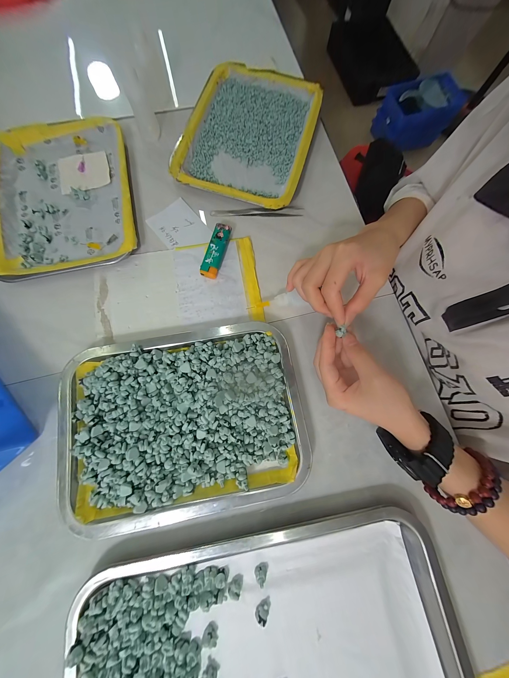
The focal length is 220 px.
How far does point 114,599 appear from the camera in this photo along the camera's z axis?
20.5 centimetres

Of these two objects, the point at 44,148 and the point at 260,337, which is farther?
the point at 44,148

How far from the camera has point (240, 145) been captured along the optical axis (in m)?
0.348

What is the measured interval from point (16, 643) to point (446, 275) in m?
0.564

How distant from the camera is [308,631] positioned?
0.210 metres

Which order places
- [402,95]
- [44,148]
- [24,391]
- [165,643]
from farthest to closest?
[402,95], [44,148], [24,391], [165,643]

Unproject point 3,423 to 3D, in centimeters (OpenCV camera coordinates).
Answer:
(-26.0, 8.8, 22.3)

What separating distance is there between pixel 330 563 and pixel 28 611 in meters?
0.304

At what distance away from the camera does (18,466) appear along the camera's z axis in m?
0.242

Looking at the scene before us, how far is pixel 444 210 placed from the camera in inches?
9.45

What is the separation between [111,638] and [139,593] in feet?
0.121

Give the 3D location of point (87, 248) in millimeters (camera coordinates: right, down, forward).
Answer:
(-236, -127, 304)

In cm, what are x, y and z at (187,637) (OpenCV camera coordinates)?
(-6.4, 28.6, 20.6)

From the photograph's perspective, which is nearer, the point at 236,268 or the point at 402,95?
the point at 236,268

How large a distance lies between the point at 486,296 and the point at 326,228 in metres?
0.206

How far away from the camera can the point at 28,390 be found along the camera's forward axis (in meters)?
0.262

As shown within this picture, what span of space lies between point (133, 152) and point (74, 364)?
0.343 m

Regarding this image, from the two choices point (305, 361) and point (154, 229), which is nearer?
point (305, 361)

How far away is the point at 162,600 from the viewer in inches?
8.14

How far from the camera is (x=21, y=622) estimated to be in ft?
0.694

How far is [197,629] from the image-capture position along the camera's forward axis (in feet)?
0.684

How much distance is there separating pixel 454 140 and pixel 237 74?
1.217ft

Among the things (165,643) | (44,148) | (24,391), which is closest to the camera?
(165,643)
